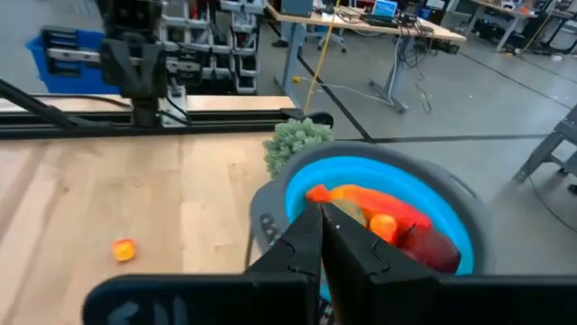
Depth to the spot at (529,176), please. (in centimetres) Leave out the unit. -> 246.4
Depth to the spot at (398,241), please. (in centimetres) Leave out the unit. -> 27.3
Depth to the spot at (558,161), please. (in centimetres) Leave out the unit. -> 230.2
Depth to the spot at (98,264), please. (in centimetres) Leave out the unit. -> 40.4
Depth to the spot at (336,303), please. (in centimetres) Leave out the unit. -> 8.2
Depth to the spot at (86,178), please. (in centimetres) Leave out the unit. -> 52.0
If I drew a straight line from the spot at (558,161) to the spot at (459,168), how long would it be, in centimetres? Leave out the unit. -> 74.0
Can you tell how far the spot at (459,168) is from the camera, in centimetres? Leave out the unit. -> 241.4
